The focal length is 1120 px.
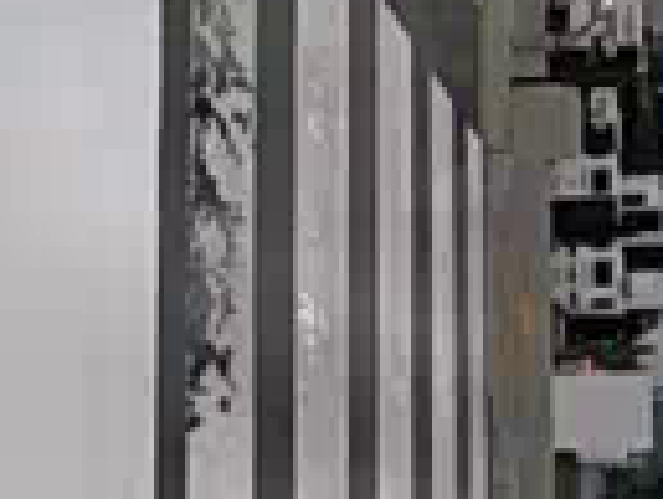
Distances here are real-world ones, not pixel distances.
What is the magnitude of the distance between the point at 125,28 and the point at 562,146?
648.5cm

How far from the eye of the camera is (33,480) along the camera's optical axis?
20.90 inches

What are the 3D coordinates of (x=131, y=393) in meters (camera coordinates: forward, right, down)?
(0.631, -0.113, 0.082)

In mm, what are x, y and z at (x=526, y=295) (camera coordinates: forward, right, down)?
(7432, 1305, 318)

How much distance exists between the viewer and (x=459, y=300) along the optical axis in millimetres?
5707

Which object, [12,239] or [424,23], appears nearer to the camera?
[12,239]

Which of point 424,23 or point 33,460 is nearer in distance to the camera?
point 33,460

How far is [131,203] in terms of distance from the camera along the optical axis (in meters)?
0.644

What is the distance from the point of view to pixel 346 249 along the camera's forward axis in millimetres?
3738

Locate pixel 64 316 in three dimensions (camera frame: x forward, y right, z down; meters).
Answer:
(0.568, -0.135, 0.035)

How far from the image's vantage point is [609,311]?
9.264 metres

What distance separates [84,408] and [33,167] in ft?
0.417

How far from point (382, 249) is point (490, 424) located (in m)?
2.693

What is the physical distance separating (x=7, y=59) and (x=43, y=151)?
1.92 inches

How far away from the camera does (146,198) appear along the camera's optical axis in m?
0.662

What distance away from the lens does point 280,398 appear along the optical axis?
3.075m

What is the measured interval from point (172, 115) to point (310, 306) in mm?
1022

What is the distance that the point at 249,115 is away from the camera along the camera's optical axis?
9.670 ft

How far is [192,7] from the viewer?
2637 millimetres

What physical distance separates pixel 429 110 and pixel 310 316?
2.037 m
